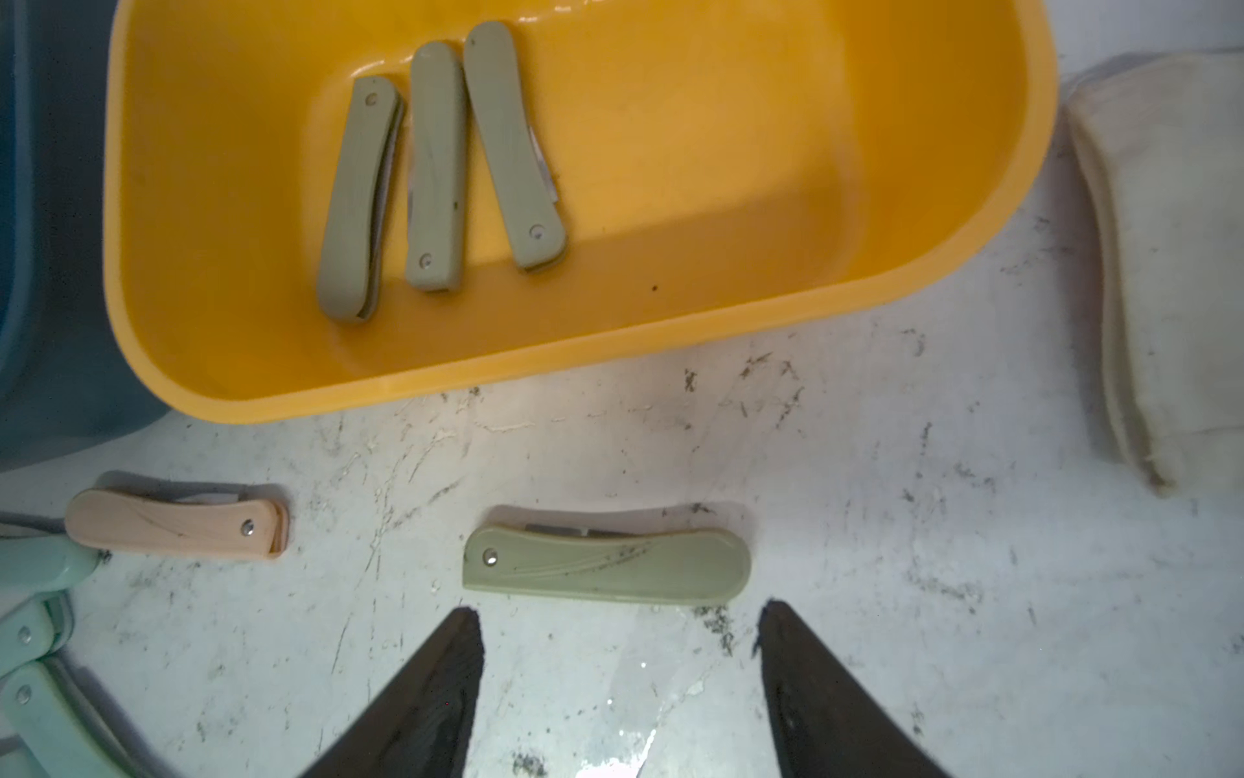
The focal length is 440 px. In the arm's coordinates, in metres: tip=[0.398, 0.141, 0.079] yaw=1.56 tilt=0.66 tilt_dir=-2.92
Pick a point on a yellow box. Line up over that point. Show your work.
Yellow box: pixel (792, 152)
Where the gripper would land: (646, 570)
Error right in the picture ≈ 0.055 m
Error up in the picture ≈ 0.143 m
Picture right, in the arm's axes = (cos(yaw), sin(yaw)) = (cos(1.56), sin(1.56)) = (0.011, 1.000)
Picture up, in the arm's axes = (-sin(yaw), cos(yaw)) = (-1.000, 0.011)
Move = error right × picture right + error up × picture up = 0.055 × (0.011, 1.000) + 0.143 × (-1.000, 0.011) = (-0.142, 0.057) m
Target = tip + move = (0.398, 0.141) + (-0.142, 0.057) = (0.256, 0.198) m
Distance to move = √((-0.142)² + 0.057²) = 0.153 m
Lined up before moving (within 0.02 m)? 0.153 ≥ 0.02, so no
